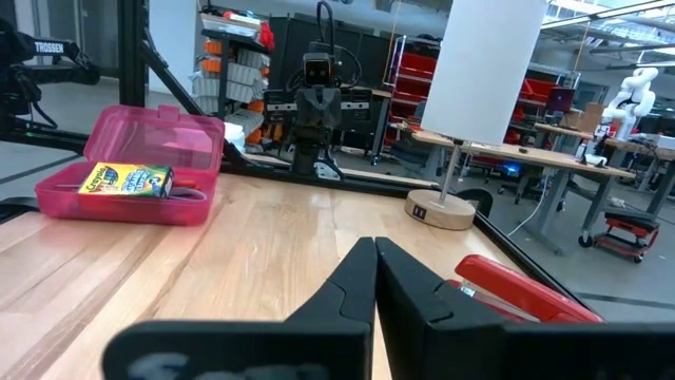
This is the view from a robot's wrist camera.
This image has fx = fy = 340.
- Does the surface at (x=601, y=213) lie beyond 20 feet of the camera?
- no
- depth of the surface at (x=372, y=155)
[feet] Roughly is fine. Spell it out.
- fourteen feet
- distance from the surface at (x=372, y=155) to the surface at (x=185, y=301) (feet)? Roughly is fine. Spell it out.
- fourteen feet
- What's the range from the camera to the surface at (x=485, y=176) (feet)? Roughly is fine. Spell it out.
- fourteen feet
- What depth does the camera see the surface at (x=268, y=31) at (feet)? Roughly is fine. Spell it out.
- nine feet
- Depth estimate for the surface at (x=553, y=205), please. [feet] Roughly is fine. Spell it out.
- ten feet
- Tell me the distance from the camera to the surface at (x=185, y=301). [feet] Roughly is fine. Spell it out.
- one foot
